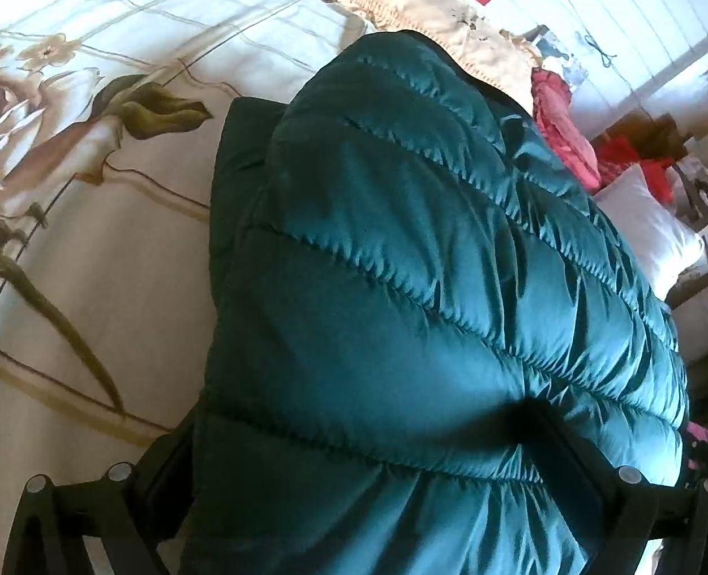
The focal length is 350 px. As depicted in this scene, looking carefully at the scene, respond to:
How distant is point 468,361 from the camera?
87 mm

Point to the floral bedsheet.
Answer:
(68,276)

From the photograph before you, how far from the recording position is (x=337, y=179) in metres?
0.084

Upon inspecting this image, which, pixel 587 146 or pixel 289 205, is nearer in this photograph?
pixel 289 205

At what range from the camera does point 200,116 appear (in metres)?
0.167

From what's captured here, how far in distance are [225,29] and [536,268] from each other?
30.8cm

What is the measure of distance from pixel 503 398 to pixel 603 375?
0.057 metres

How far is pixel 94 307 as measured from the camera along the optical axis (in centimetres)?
10.1

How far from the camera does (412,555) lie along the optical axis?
0.064 metres

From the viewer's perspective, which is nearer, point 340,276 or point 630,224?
point 340,276

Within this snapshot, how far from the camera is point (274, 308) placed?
0.247ft

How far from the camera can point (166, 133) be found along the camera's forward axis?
5.92 inches

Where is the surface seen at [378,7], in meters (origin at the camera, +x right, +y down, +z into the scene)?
(0.042, -0.615, 0.578)

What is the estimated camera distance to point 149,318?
11.2cm

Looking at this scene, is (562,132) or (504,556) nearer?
(504,556)

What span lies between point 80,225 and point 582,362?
0.201 metres

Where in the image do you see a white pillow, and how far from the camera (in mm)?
(656, 230), 702 mm

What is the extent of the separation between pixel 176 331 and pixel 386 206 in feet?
0.286

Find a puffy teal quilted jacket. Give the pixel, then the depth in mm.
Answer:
[424, 252], 88 mm

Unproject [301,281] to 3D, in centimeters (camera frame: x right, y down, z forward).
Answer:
(-1.2, -0.1, 7.8)
